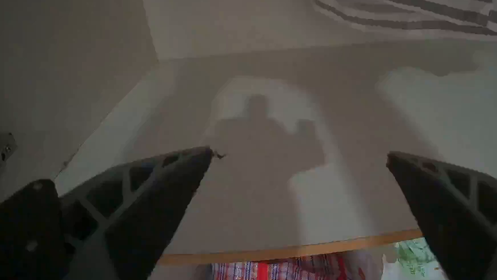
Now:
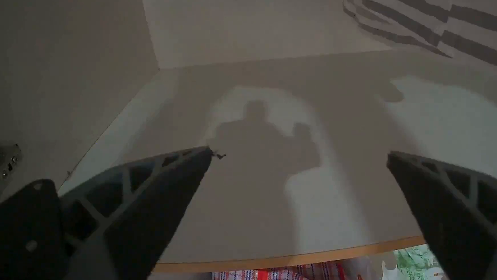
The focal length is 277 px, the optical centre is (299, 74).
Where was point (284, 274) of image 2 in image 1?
[285, 266]
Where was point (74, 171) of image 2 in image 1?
[71, 161]
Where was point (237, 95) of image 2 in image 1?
[236, 86]
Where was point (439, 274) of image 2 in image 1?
[439, 268]
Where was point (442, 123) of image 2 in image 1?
[445, 114]
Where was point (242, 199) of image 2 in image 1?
[240, 189]
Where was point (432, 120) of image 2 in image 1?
[435, 111]
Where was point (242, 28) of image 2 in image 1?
[241, 19]
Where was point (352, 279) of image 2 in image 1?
[353, 272]
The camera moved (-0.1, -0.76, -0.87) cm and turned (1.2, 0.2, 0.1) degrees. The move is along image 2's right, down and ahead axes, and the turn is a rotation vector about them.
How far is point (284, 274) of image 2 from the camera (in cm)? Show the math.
Match in image 1: (285, 266)
Lens distortion: too large to triangulate
Estimated depth ≈ 71.3 cm
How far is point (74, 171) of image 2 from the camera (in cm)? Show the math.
Match in image 1: (71, 161)
Lens distortion: too large to triangulate
Estimated depth ≈ 34.6 cm
